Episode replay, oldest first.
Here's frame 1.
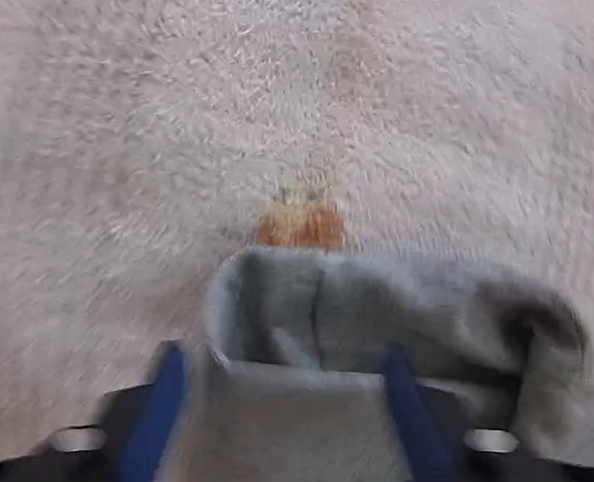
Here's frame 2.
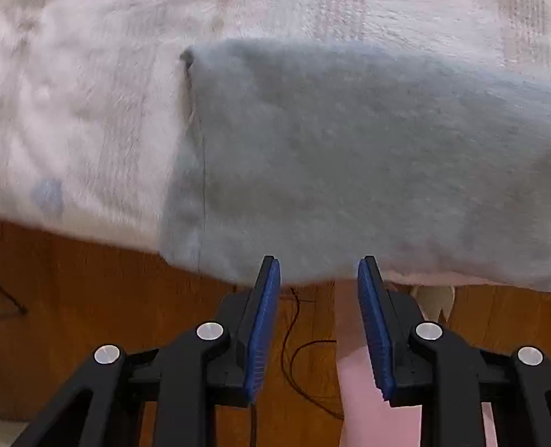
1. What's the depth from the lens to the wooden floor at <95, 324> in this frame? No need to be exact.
around 1.08 metres
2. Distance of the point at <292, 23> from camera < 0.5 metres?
yes
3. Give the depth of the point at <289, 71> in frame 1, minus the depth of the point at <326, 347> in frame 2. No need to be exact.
-0.82 metres
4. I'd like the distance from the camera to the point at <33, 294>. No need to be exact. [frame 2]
around 1.12 metres
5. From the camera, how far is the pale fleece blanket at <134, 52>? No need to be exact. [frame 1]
around 0.13 metres
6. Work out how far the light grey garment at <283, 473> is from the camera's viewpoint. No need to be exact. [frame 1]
around 0.14 metres
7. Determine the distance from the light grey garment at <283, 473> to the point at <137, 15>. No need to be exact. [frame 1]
around 0.16 metres
